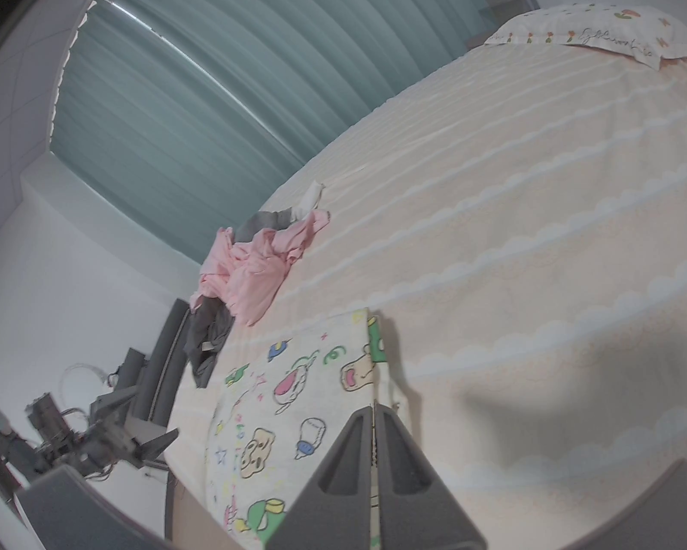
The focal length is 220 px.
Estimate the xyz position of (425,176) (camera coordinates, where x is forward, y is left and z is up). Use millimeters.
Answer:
(291, -114, 142)

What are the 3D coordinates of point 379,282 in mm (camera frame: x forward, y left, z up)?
(238, -39, -8)

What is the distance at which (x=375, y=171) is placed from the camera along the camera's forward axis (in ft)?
1.409

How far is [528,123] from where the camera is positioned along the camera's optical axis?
8.03 inches

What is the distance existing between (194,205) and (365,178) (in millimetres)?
1929

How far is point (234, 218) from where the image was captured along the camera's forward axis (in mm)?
1858

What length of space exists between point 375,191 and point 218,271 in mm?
409

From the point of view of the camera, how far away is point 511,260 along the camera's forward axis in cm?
14.5

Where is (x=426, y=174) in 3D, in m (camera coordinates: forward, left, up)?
(0.293, -0.116, 0.147)

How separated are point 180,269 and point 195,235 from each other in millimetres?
441

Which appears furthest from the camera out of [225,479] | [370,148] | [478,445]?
[370,148]

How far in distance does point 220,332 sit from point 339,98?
4.572 ft

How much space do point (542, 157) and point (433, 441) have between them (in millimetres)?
287

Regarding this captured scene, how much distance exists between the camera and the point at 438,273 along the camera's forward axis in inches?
7.47

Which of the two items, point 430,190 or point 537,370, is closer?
point 537,370

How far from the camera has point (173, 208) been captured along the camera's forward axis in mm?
1753

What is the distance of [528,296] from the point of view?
0.123 metres

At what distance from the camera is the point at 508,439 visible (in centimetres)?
8.5

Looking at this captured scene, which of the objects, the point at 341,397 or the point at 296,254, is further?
the point at 296,254

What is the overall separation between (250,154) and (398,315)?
1.693 m

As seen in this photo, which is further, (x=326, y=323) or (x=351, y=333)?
(x=326, y=323)

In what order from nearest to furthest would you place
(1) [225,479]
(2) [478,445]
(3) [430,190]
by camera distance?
(2) [478,445], (1) [225,479], (3) [430,190]

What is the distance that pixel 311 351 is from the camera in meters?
0.187
